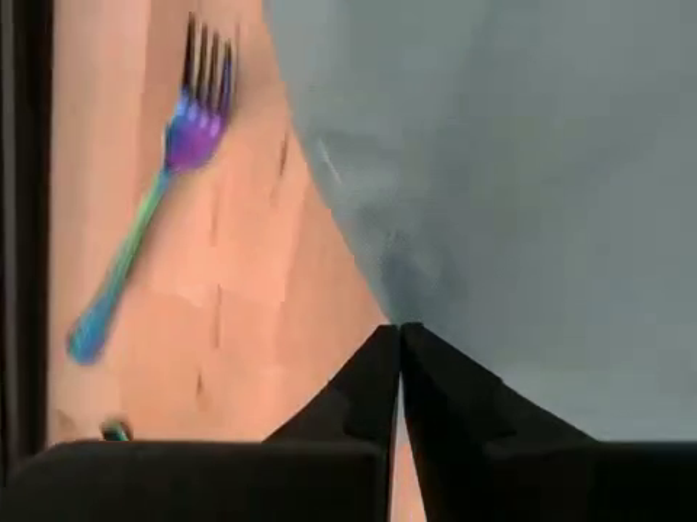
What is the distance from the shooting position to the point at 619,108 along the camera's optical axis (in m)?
0.165

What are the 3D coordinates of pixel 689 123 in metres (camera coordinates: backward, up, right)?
(-0.161, 0.048, 0.119)

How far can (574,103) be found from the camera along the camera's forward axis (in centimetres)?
16.8

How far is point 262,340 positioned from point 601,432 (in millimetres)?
161

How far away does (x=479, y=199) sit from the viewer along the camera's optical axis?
0.610ft

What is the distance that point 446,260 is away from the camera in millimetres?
197

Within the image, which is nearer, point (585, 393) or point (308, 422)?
point (308, 422)

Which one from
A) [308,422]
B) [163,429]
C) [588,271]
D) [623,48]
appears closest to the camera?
[308,422]

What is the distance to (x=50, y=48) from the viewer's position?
9.03 inches

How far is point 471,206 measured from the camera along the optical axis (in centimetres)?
18.8

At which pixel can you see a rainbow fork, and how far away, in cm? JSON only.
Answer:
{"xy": [159, 183], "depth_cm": 23.2}

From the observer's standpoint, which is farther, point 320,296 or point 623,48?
point 320,296

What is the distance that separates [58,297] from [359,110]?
0.677 feet

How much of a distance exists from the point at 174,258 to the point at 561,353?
0.616 feet

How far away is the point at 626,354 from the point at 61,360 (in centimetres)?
30.3

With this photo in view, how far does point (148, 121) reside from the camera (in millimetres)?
225

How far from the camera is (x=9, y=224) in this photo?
24.9 centimetres

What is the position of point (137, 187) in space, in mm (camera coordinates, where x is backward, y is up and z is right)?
(-237, 37, -106)
